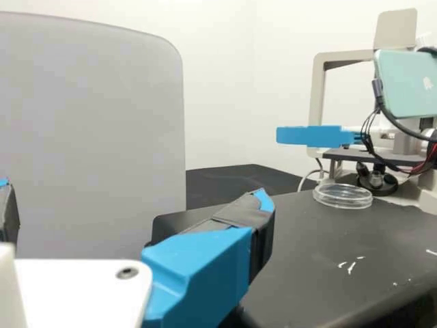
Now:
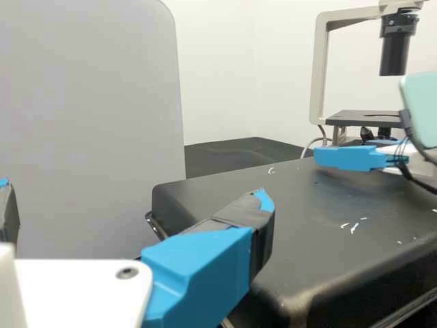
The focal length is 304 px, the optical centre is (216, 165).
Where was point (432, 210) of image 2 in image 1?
[426, 250]
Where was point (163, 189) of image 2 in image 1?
[164, 219]
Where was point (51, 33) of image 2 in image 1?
[66, 67]
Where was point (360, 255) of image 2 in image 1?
[357, 297]
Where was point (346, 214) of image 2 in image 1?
[344, 253]
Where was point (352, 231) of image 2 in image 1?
[350, 271]
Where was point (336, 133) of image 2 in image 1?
[333, 166]
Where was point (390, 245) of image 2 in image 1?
[386, 287]
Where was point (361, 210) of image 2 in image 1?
[358, 249]
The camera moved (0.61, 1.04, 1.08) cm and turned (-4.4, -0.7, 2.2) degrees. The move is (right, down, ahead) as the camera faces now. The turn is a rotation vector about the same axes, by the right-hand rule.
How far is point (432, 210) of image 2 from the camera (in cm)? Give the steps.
In image 1: (426, 250)
Lens distortion: too large to triangulate
Depth ~ 29.6 cm
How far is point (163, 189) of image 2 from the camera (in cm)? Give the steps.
In image 1: (164, 219)
Lens distortion: small
With the camera's turn undone = (164, 219) rotated by (4.4, 0.7, -2.2) degrees = (170, 197)
Disparity in y = 197 - 189 = 8 px, too small to triangulate
Depth ~ 37.5 cm
